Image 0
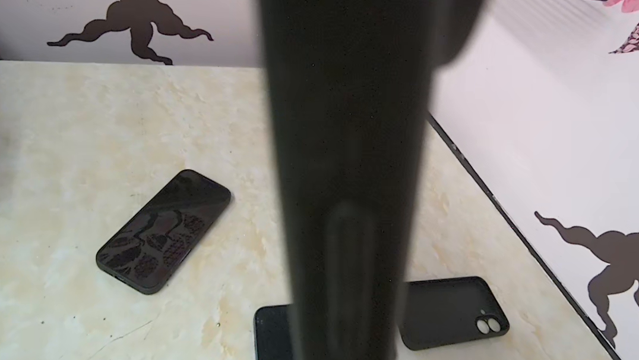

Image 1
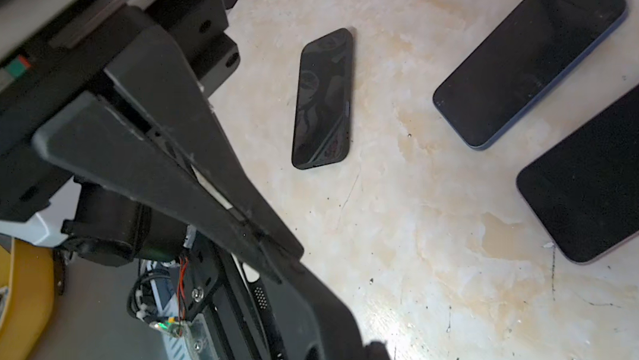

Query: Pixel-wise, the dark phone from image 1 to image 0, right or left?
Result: left
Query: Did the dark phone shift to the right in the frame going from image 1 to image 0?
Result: no
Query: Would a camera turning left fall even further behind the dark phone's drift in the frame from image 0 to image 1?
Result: yes
